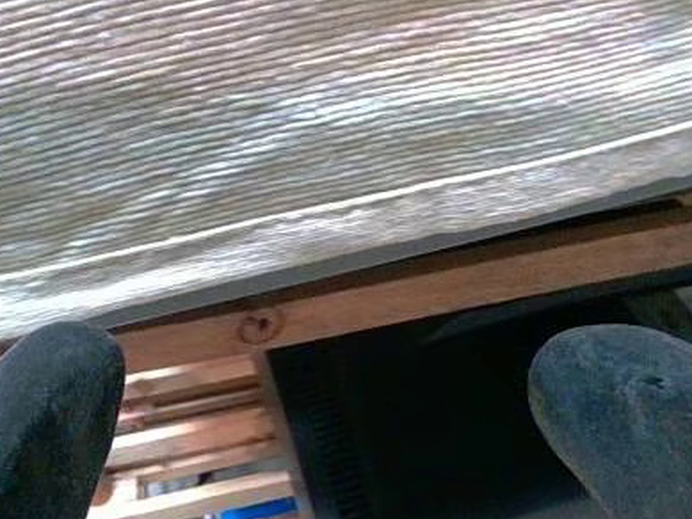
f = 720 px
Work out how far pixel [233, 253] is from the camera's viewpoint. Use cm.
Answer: 18.0
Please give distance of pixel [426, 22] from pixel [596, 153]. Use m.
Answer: 0.062
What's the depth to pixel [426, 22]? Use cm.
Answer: 16.3
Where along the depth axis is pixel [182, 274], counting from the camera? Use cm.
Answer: 17.9
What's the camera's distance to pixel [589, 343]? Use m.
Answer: 0.094
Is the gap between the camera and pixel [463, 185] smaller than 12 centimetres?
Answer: No
